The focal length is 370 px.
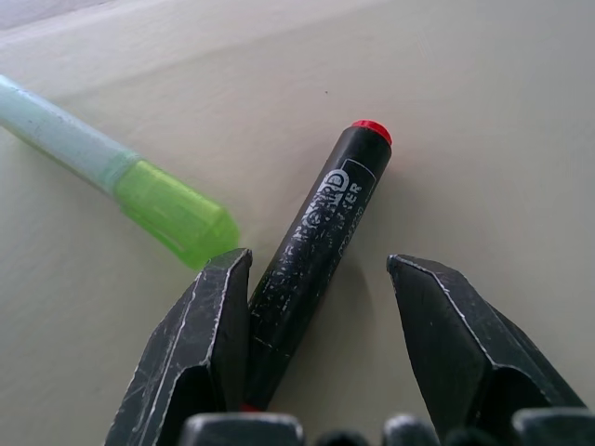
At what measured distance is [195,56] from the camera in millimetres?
150

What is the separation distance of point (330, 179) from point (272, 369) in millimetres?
57

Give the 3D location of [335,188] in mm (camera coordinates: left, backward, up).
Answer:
(-13, -111, 11)

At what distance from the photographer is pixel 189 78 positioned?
0.145 metres

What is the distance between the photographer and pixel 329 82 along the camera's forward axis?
0.144 m

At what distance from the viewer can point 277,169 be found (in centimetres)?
12.8

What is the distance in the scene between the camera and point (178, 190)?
4.22 inches

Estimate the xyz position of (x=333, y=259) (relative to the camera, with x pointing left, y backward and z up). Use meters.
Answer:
(-0.011, -0.104, -0.010)

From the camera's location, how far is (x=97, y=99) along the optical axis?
0.141 m

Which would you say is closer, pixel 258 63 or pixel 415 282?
pixel 415 282

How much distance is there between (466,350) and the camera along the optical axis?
64mm

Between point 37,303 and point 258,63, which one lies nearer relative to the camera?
point 37,303

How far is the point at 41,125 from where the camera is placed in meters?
0.115

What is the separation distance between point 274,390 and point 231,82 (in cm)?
11.3

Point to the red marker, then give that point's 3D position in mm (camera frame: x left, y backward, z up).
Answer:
(316,251), at (-7, -101, -8)

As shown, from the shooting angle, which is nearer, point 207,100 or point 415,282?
point 415,282

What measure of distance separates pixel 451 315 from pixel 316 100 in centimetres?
9.9
